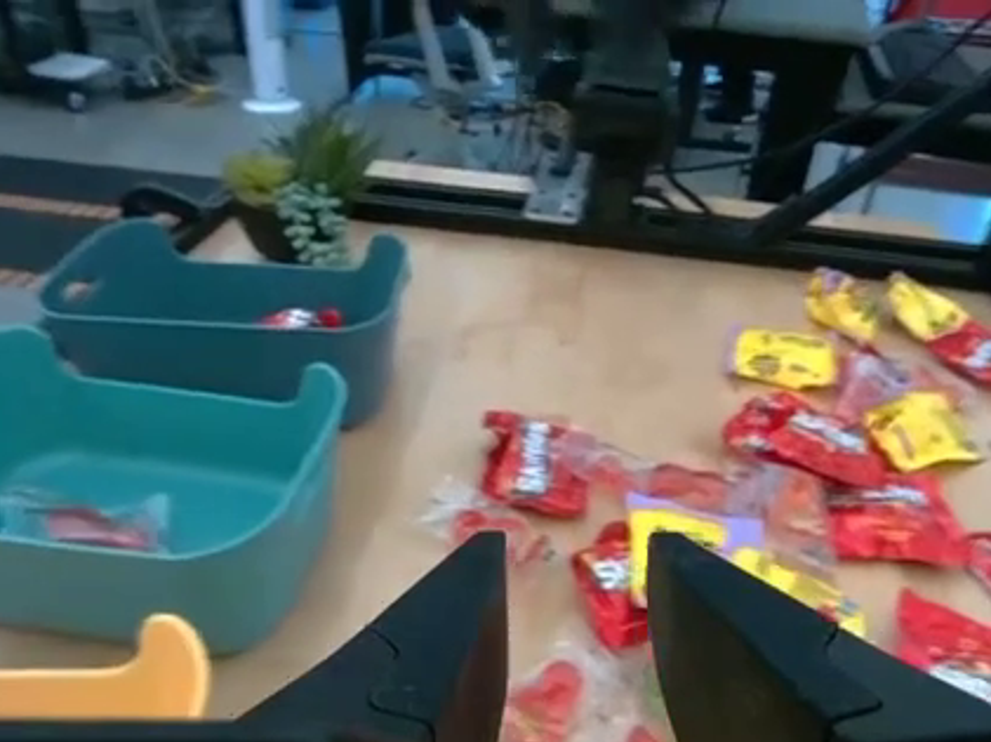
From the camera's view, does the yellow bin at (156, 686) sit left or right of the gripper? Left.
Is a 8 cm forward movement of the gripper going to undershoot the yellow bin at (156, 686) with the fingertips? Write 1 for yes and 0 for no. 1
